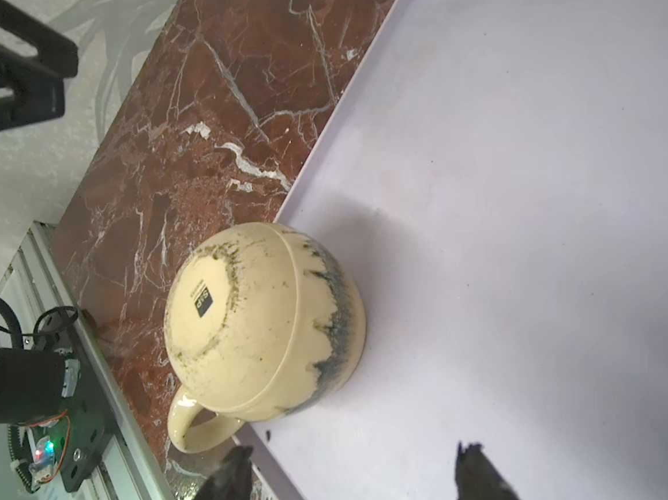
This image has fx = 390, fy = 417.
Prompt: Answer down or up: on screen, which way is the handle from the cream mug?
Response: Down.

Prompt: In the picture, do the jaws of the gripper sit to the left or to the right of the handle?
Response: Right.

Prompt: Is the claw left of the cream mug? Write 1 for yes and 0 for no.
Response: 0

